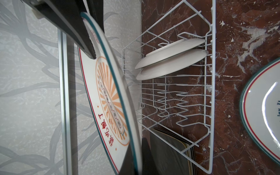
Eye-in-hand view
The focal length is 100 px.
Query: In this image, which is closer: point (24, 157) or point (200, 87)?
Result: Point (200, 87).
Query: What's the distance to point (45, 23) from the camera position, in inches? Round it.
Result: 16 inches.
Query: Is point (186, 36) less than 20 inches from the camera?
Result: Yep.
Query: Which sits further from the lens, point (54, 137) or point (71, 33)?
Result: Point (54, 137).
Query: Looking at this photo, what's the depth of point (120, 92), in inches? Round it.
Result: 2 inches.
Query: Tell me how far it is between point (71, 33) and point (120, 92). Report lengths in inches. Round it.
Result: 4 inches.
